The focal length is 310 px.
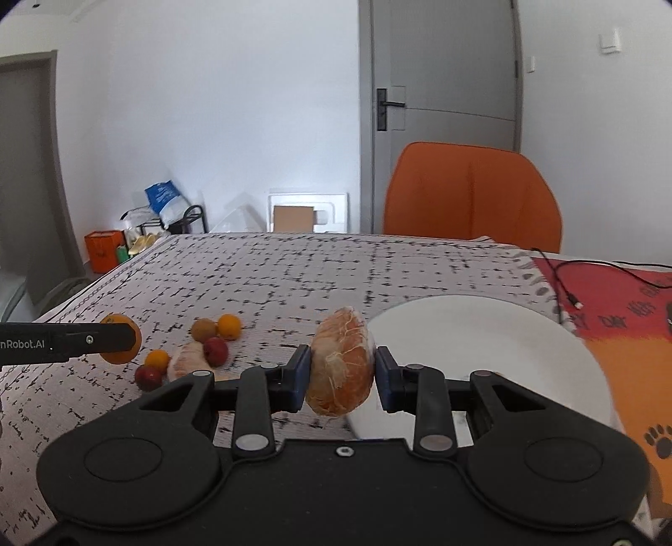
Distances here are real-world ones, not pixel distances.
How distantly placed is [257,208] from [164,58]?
1258 mm

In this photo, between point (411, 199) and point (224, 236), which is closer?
point (224, 236)

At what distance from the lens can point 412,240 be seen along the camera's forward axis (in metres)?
0.507

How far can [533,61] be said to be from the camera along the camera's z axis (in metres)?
1.073

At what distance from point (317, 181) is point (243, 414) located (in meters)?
1.731

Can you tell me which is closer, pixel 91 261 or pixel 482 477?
pixel 482 477

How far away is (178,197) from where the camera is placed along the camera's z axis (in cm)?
176.4

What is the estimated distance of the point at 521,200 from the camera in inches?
27.39

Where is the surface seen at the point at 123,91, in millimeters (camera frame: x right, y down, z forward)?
(-1575, -1317, 1504)

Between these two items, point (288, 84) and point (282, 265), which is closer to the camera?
point (282, 265)

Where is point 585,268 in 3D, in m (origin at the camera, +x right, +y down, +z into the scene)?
(0.415, -0.016, 0.425)

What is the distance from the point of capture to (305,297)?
0.348 metres

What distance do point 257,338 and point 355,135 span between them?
150.8cm

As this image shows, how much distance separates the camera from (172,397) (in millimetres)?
73

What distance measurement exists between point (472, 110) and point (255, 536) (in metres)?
1.779

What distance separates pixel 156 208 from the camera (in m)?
1.660

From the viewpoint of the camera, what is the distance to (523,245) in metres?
0.692

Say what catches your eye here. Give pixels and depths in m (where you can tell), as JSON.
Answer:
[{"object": "grey door", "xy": [444, 84], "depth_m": 1.352}, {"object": "brown kiwi-like fruit", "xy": [203, 330], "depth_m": 0.274}, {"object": "patterned tablecloth", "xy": [273, 273], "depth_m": 0.404}, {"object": "white plate", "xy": [482, 336], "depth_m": 0.259}, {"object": "peeled pomelo-like segment", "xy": [341, 362], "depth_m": 0.121}, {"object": "thin black cable", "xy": [570, 297]}]
